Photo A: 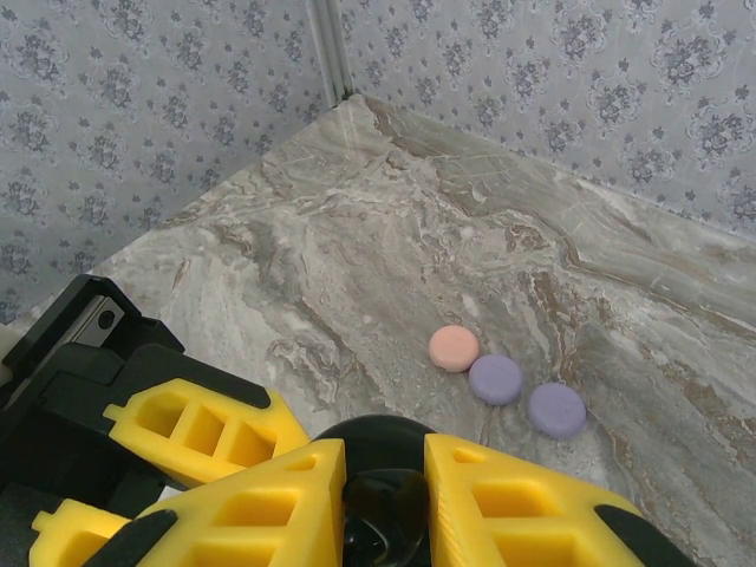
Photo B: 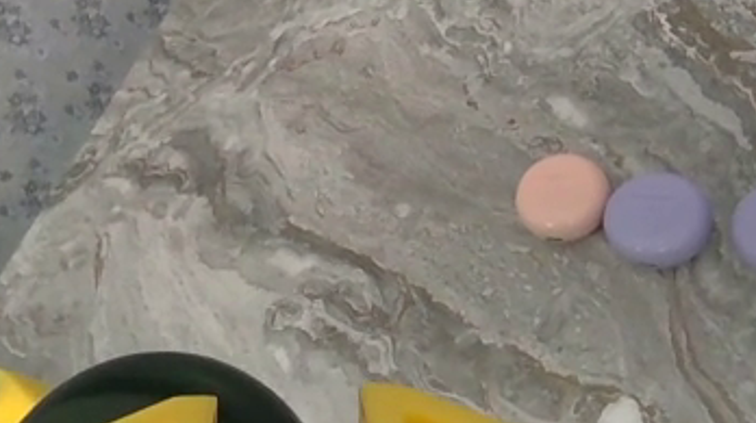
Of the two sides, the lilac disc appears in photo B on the right.
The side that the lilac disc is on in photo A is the right.
